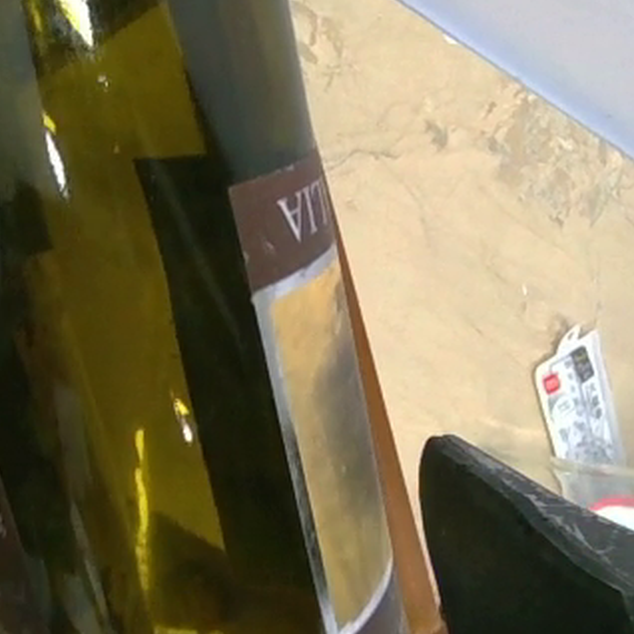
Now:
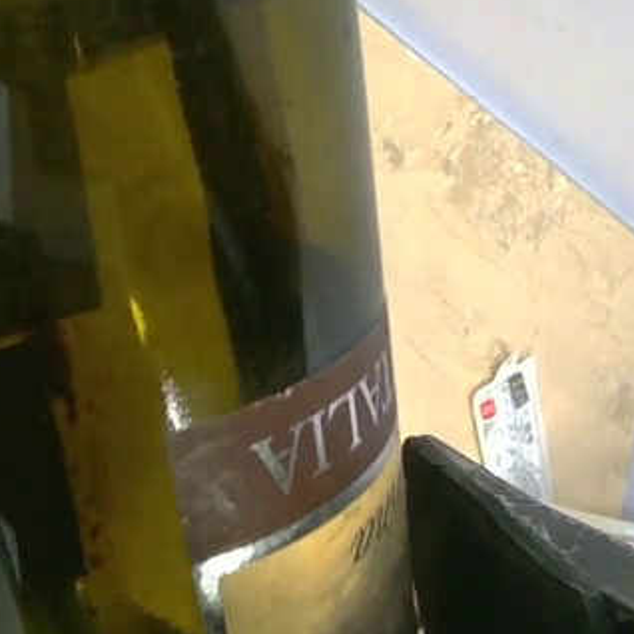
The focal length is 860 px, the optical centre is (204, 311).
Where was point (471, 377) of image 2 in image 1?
[532, 352]
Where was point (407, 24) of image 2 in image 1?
[442, 10]
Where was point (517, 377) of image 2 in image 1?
[580, 352]
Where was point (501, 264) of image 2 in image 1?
[556, 239]
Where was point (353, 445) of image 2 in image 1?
[283, 233]
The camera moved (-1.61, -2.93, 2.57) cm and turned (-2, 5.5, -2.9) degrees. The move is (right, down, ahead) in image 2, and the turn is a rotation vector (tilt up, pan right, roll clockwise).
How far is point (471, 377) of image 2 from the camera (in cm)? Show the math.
Same point in image 1: (532, 352)
Lens distortion: small
With the camera's turn undone = (532, 352) rotated by (2, -5.5, 2.9) degrees = (439, 335)
Shift in y = 335 - 377 = -42 px
Pixels from centre = 335 - 311 = 24 px
Depth = (focal length × move down - pixels from centre × move ahead) / shift = (860 × (-2.93) - 24 × 2.57) / (-42) = (-2519.8 - 61.68) / (-42) = -2581.48 / (-42) = 61.5 cm
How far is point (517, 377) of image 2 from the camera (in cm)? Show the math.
Same point in image 1: (580, 352)
Lens distortion: small
With the camera's turn undone = (580, 352) rotated by (2, -5.5, 2.9) degrees = (483, 337)
Shift in y = 337 - 377 = -40 px
Pixels from centre = 337 - 311 = 26 px
Depth = (focal length × move down - pixels from centre × move ahead) / shift = (860 × (-2.93) - 26 × 2.57) / (-40) = (-2519.8 - 66.82) / (-40) = -2586.62 / (-40) = 64.7 cm
